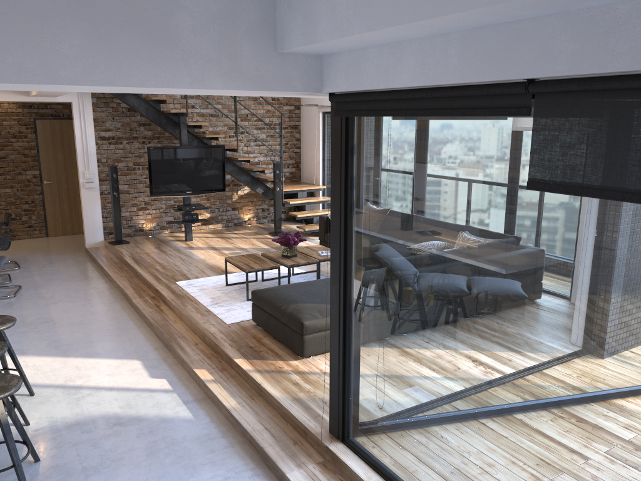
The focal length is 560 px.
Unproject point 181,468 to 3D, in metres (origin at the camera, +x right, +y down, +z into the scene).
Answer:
(-0.86, 1.37, 3.45)

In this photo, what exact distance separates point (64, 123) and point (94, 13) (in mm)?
8596

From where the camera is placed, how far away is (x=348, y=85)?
265cm

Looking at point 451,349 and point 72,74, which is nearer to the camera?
point 72,74

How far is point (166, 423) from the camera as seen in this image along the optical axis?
13.0 ft

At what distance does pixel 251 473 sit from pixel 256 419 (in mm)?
456

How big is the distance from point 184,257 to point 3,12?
590 centimetres

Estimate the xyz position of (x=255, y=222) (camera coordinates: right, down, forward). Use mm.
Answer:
(-1218, -491, 10339)

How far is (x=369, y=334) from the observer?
10.0 feet

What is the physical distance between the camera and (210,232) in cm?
958

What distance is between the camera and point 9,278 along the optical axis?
7548 millimetres

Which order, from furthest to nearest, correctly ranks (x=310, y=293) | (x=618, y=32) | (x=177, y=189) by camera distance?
(x=177, y=189)
(x=310, y=293)
(x=618, y=32)

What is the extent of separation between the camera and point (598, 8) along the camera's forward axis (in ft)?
5.18

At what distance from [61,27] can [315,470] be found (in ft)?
8.63

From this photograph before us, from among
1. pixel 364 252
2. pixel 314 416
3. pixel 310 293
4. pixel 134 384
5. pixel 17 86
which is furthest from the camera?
pixel 310 293

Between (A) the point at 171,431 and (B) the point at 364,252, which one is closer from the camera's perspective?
(B) the point at 364,252

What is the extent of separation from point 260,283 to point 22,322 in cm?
258

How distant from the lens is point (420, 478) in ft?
9.22

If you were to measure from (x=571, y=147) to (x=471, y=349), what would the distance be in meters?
1.00

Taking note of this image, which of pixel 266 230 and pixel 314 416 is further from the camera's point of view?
pixel 266 230

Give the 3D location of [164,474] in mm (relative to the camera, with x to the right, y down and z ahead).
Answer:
(-956, 1379, 3399)

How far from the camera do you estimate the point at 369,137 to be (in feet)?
9.33

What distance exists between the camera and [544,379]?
2.09m
